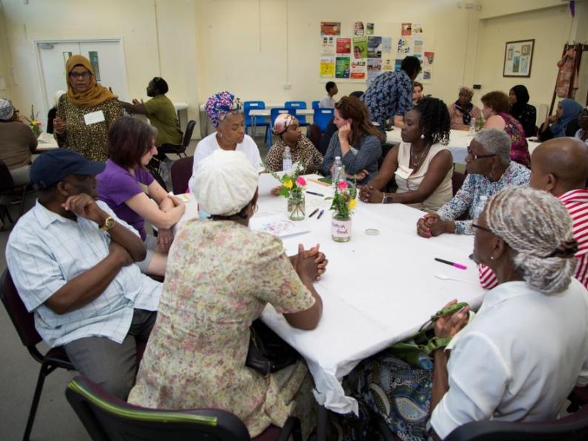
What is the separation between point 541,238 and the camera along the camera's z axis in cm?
103

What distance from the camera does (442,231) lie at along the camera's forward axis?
2.20 metres

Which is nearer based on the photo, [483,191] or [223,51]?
[483,191]

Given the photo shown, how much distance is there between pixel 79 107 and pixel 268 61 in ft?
22.6

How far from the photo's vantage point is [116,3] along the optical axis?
352 inches

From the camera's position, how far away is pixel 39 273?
5.08ft

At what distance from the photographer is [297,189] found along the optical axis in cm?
238

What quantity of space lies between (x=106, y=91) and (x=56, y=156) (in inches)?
94.1

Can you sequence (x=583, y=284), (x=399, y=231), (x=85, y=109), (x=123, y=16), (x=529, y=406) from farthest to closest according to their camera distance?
(x=123, y=16) → (x=85, y=109) → (x=399, y=231) → (x=583, y=284) → (x=529, y=406)

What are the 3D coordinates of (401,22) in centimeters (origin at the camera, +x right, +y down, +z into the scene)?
(250, -459, 986)

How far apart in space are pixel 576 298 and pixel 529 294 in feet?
0.50

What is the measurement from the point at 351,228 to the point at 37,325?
1.45 metres

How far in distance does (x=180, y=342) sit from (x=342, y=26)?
9.93 m

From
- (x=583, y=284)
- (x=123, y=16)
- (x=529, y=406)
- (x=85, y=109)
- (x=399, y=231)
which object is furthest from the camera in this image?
(x=123, y=16)

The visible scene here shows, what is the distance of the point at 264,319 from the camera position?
1.53 metres

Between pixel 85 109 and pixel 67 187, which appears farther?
pixel 85 109

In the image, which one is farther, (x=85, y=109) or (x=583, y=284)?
(x=85, y=109)

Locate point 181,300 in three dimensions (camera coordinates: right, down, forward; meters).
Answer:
(-0.32, 0.23, 1.21)

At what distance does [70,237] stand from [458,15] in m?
10.7

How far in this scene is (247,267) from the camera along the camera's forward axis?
1.20m

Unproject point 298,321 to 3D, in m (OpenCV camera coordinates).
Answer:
(0.01, 0.32, 1.35)

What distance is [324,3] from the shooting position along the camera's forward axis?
9.61m

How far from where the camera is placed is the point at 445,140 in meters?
3.14
